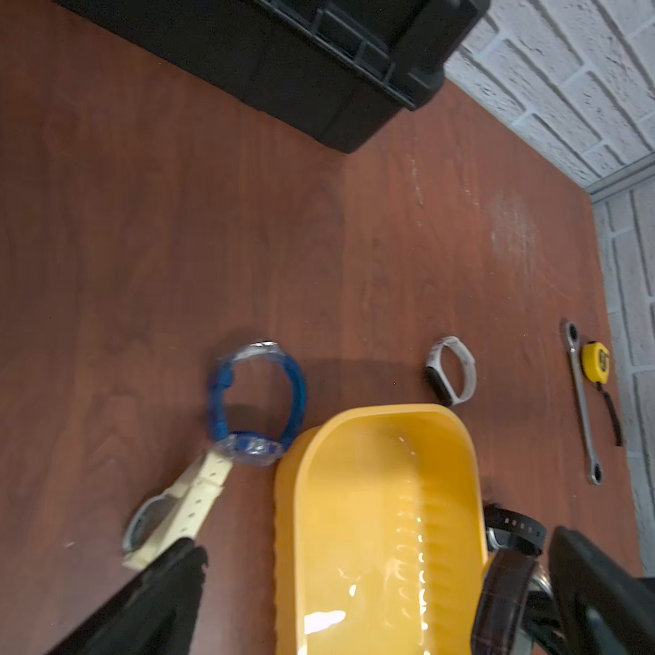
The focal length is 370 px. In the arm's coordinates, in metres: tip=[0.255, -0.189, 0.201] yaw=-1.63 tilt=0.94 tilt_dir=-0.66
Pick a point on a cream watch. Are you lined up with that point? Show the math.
Cream watch: at (189, 498)
Spot straight below the gripper: (222, 486)
Gap right in the image ≈ -0.017 m
Gap up in the image ≈ -0.004 m
Image right, in the arm's axes = (cos(yaw), sin(yaw)) = (cos(-1.63), sin(-1.63)) = (-0.059, -0.998)
Image up, in the arm's axes = (-sin(yaw), cos(yaw)) = (0.998, -0.059)
Move = gap right * image right + gap up * image up = -0.017 * (-0.059, -0.998) + (-0.004) * (0.998, -0.059) = (-0.003, 0.017) m
Goal = tip + move = (0.255, -0.189) + (-0.003, 0.017) = (0.252, -0.172) m
Distance to move = sqrt((-0.003)^2 + 0.017^2) = 0.017 m
Lined up (within 0.02 m)? 0.017 < 0.02, so yes
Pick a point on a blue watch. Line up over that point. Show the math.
Blue watch: at (253, 446)
Spot straight below the gripper: (222, 486)
Gap right in the image ≈ 0.019 m
Gap up in the image ≈ 0.021 m
Image right, in the arm's axes = (cos(yaw), sin(yaw)) = (cos(-1.63), sin(-1.63)) = (-0.059, -0.998)
Image up, in the arm's axes = (-sin(yaw), cos(yaw)) = (0.998, -0.059)
Move = gap right * image right + gap up * image up = 0.019 * (-0.059, -0.998) + 0.021 * (0.998, -0.059) = (0.020, -0.020) m
Goal = tip + move = (0.255, -0.189) + (0.020, -0.020) = (0.275, -0.209) m
Distance to move = sqrt(0.020^2 + (-0.020)^2) = 0.028 m
Already lined up (within 0.02 m)? 0.028 >= 0.02, so no
